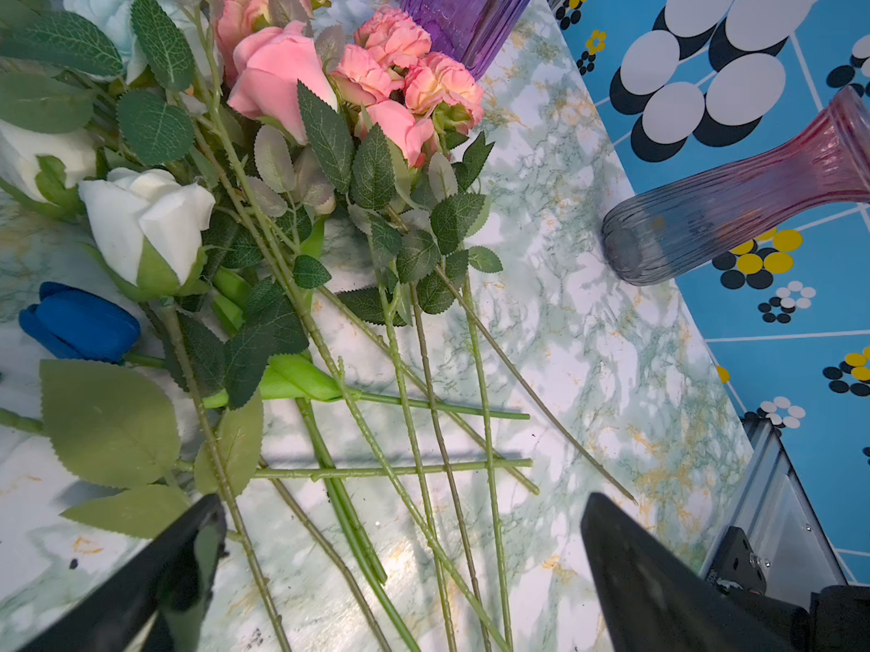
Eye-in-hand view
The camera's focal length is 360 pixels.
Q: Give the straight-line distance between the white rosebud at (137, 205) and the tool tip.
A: 7 in
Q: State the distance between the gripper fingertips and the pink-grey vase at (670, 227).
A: 18 in
